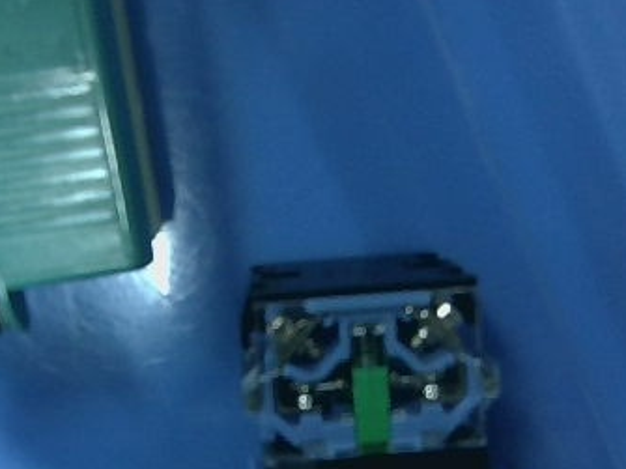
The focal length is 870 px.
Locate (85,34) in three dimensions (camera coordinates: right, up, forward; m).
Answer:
(-0.029, 0.026, 0.111)

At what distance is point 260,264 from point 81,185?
0.041m

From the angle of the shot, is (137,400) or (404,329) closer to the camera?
(404,329)

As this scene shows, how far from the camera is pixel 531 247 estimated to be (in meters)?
0.148

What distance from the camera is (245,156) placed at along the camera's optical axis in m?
0.144

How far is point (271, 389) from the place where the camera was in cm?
13.0

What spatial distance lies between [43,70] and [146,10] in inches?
1.24

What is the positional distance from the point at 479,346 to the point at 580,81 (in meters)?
0.041

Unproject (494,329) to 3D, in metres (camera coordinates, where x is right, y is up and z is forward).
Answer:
(0.032, -0.017, 0.153)

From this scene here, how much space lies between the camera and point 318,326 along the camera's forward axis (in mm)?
130

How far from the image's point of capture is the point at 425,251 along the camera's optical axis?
0.490 ft

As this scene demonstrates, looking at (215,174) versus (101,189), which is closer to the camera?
(101,189)

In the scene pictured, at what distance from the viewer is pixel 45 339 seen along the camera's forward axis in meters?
0.147

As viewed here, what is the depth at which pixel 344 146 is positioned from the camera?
0.145 m

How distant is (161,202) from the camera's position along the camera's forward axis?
0.144 m

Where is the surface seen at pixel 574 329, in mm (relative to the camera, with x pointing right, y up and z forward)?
(45, -17, 151)

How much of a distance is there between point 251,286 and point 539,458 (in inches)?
2.55

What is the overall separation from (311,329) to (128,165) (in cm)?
3.6

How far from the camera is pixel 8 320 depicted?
0.394 ft

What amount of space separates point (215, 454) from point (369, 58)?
7.4 centimetres

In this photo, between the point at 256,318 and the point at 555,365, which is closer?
the point at 256,318
